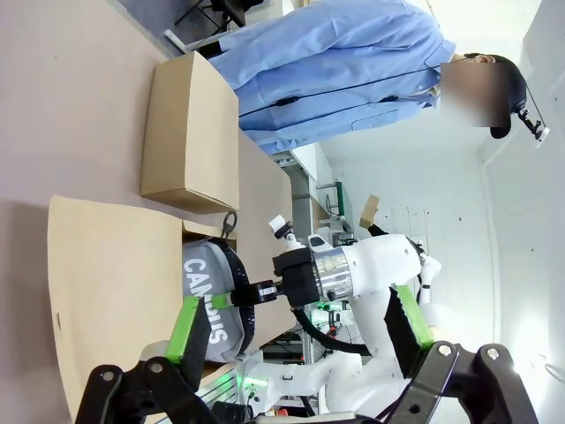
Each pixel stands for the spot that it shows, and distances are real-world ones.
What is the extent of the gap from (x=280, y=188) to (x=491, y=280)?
345.8 centimetres

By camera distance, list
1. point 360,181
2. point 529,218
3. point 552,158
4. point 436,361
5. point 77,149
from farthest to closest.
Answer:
1. point 360,181
2. point 529,218
3. point 552,158
4. point 77,149
5. point 436,361

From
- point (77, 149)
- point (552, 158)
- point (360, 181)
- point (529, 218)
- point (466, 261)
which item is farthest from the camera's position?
point (360, 181)

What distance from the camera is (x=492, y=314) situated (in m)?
3.208

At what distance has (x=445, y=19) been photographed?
212.7 centimetres

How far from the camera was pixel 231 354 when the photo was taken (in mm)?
499

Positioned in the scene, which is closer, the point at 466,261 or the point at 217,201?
the point at 217,201

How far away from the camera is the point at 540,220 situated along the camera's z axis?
92.65 inches

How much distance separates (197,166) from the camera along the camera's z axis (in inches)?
18.07

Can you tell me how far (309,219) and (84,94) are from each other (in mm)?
1827

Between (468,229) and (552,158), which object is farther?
(468,229)

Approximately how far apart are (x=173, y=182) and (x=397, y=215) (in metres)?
3.742

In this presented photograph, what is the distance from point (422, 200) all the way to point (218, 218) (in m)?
3.594

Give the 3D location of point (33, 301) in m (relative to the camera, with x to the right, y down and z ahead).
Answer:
(-0.265, 0.090, 0.258)

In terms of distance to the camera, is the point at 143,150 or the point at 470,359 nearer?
the point at 470,359

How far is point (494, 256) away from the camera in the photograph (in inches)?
130.13

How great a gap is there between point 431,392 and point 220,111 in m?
0.546

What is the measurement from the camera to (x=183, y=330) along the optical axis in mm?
108

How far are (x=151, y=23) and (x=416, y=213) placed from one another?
346.4 cm

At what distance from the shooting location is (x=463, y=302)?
3384 mm

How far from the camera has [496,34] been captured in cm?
208.6

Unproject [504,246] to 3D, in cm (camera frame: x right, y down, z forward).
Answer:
(259.0, 34.1, 309.9)

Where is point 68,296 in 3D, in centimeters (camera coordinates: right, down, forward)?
(-19.1, 7.1, 23.5)
